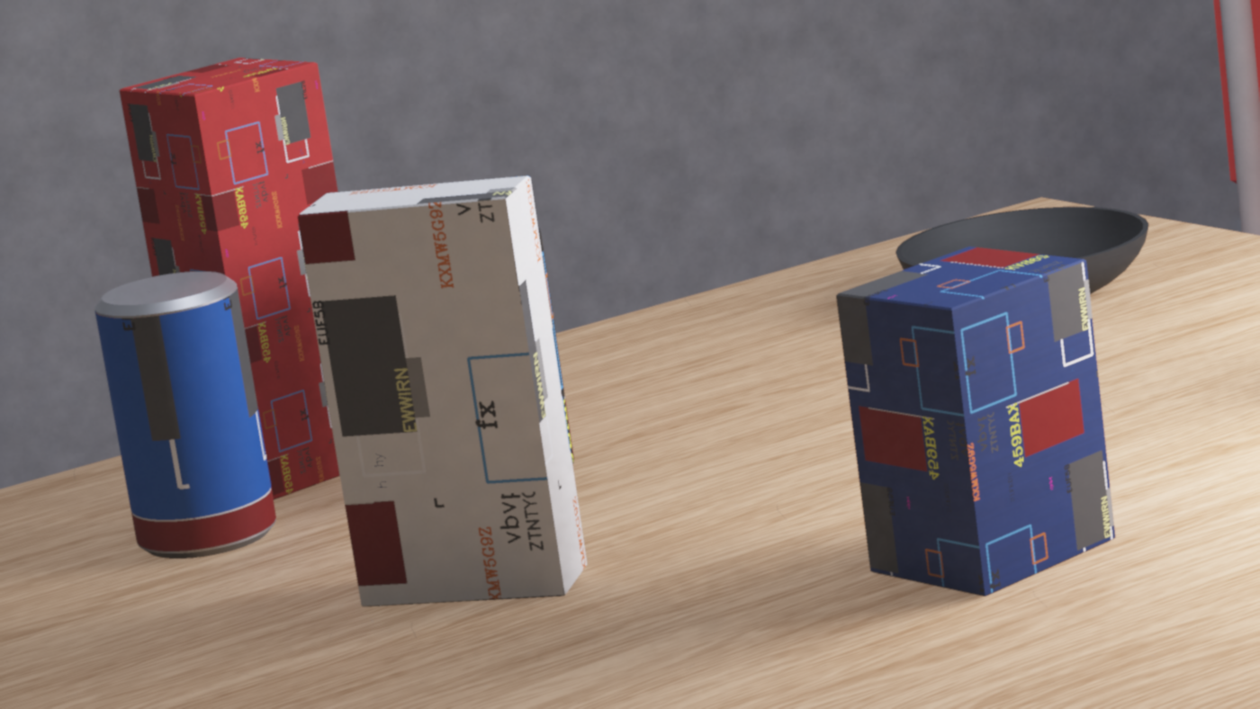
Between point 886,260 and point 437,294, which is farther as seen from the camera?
point 886,260

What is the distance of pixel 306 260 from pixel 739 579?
227mm

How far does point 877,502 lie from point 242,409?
327mm

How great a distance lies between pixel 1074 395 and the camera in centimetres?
141.6

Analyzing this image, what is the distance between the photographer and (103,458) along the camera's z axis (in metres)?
4.696

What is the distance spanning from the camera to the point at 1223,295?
1.800 meters

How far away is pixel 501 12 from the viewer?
15.604 ft

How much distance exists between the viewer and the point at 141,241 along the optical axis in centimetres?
465.5

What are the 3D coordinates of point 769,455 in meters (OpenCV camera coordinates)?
(0.066, 0.048, 1.631)

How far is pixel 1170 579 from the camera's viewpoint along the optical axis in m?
1.385

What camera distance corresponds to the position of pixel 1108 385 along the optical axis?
5.469 feet

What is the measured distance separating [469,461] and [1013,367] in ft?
0.776

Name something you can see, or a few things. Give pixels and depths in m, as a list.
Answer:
- can (185,414): 1.576 m

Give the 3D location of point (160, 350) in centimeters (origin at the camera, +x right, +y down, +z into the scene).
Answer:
(-21.3, -0.2, 156.8)

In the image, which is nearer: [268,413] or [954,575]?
[954,575]

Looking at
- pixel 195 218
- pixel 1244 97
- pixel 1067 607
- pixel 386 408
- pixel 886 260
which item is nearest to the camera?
pixel 1067 607

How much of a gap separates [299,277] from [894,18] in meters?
3.353

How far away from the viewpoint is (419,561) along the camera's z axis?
4.855 ft
